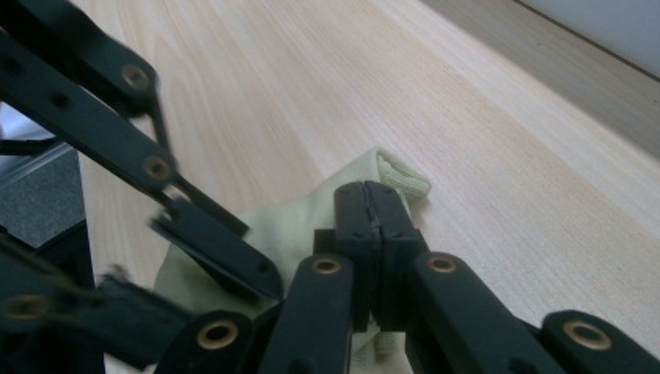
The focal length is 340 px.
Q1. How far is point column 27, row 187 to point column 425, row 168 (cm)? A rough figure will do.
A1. Approx. 132cm.

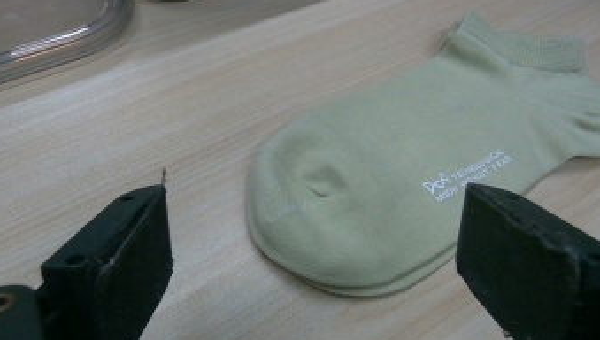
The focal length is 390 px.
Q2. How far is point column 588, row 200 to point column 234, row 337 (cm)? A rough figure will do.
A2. Approx. 16cm.

